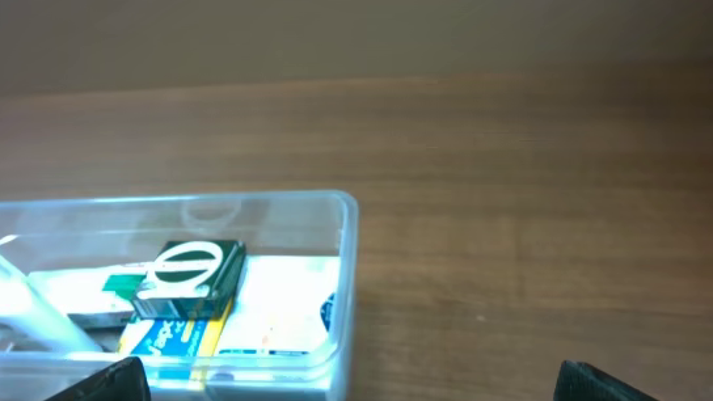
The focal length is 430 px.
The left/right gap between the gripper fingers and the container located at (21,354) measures 202 mm left.
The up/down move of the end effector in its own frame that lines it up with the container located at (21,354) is 102 mm down.
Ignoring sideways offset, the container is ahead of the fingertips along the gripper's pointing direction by 120 mm.
